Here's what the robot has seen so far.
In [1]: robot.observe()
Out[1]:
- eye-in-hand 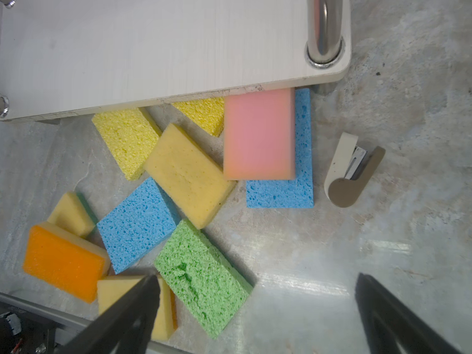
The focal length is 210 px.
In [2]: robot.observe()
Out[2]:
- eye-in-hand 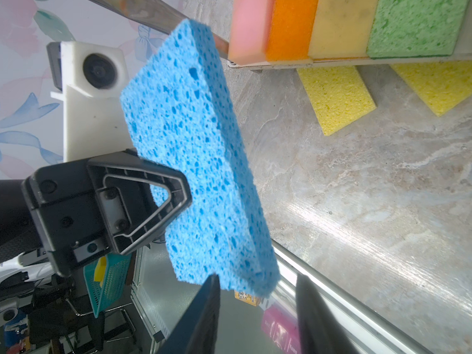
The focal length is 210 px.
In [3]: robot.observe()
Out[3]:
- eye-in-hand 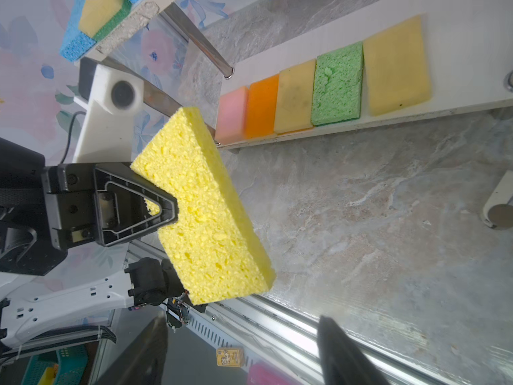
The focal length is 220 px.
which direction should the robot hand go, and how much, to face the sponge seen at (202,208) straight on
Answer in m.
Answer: 0.030m to the left, 0.016m up.
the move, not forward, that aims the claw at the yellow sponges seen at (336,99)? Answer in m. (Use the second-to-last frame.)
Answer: 0.111m to the right, 0.032m up.
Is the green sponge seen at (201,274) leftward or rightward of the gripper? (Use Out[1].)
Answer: Left.
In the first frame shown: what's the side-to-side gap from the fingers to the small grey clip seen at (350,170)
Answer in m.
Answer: 0.087m to the right.
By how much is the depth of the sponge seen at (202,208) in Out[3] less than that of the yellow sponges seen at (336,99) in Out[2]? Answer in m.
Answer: 0.164m.
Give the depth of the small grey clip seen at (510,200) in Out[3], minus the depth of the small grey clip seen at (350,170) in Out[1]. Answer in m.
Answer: 0.061m.
